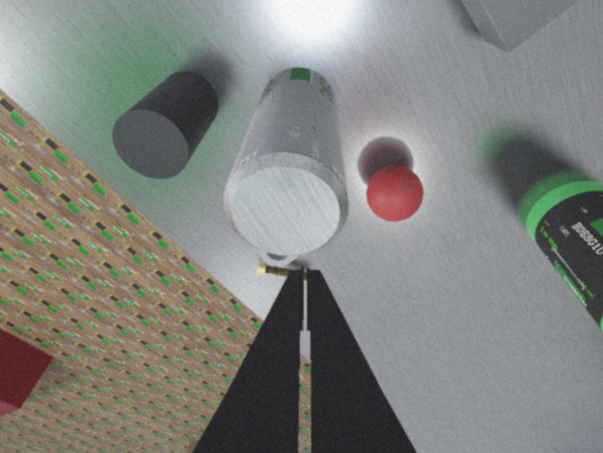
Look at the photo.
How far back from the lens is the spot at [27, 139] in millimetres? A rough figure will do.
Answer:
The camera is 1220 mm from the spot at [27, 139].
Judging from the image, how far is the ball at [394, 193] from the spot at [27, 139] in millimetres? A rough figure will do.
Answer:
About 1419 mm.
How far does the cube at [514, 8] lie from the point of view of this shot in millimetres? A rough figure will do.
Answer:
The cube at [514, 8] sits about 181 mm away.
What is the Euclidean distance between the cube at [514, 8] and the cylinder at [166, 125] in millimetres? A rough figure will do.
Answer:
Looks like 191 mm.
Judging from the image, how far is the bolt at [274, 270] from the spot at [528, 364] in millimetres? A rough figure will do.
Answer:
350 mm or so.
